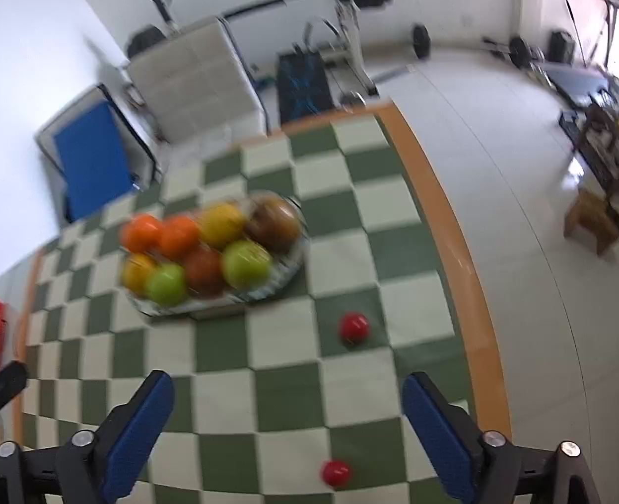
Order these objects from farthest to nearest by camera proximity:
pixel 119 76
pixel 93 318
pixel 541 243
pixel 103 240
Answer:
pixel 119 76 > pixel 541 243 > pixel 103 240 > pixel 93 318

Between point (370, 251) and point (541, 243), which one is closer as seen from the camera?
point (370, 251)

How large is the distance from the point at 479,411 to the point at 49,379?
0.66 metres

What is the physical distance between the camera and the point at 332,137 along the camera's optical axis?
469 millimetres

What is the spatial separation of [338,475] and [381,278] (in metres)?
0.22

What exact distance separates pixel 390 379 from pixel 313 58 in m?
1.82

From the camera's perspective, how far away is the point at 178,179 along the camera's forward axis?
0.51 meters

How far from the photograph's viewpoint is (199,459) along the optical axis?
0.28 m

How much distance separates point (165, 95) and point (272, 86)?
1141 millimetres

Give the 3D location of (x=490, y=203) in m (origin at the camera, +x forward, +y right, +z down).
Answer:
(1.147, 0.781, -0.231)

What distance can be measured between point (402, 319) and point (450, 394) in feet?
0.32

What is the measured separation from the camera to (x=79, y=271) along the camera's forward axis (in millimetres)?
466

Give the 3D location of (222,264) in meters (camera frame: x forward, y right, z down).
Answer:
(0.341, -0.099, 0.013)

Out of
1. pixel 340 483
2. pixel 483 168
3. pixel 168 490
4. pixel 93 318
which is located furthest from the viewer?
pixel 483 168

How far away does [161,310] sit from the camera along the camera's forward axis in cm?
35.4

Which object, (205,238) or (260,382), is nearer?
(260,382)

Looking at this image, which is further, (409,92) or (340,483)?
(409,92)

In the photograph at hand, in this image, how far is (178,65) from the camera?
0.83 m

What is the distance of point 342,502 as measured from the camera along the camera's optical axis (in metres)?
0.23

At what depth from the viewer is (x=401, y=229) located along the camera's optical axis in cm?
36.7

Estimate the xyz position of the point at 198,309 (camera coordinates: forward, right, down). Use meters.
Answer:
(0.343, -0.132, 0.067)

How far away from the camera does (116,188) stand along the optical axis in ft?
2.95

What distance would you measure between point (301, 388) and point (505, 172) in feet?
4.63
